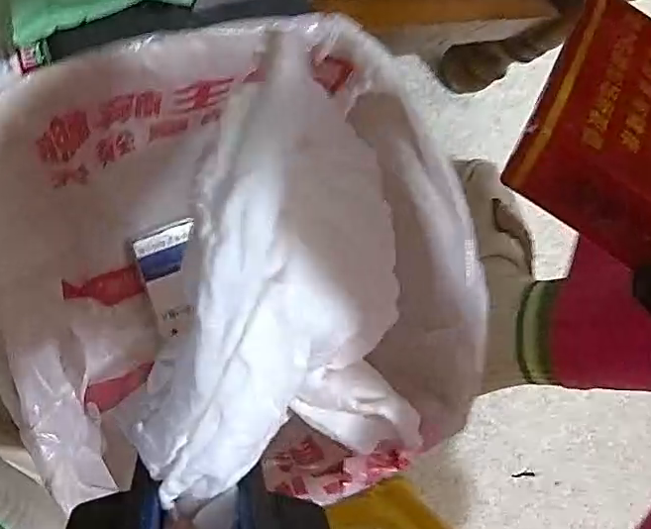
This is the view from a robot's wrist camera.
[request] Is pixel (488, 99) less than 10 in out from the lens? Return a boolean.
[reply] false
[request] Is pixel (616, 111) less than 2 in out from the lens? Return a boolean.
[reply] false
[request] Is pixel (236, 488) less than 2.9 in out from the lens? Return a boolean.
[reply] false
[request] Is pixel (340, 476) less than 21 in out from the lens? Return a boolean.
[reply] true
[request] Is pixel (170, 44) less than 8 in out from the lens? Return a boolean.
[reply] false
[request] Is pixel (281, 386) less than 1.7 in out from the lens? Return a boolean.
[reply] false
